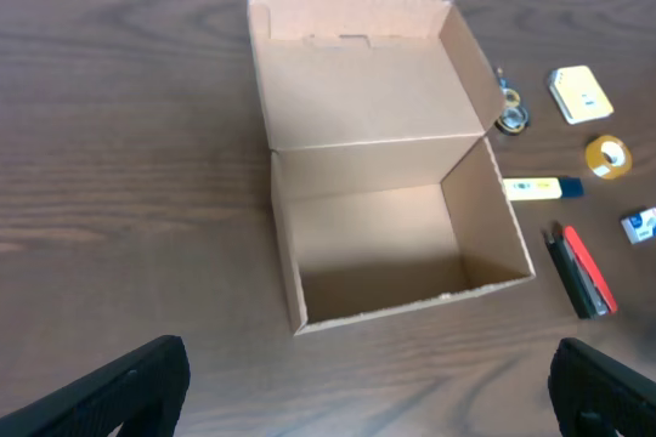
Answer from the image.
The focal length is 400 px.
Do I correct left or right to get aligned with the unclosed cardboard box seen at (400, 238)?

right

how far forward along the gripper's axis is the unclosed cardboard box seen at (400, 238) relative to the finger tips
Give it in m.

0.290

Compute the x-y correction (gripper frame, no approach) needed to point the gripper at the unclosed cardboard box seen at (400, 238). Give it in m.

0.035 right, then 0.127 down

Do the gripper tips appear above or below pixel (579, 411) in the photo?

above

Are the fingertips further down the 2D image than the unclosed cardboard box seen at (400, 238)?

yes

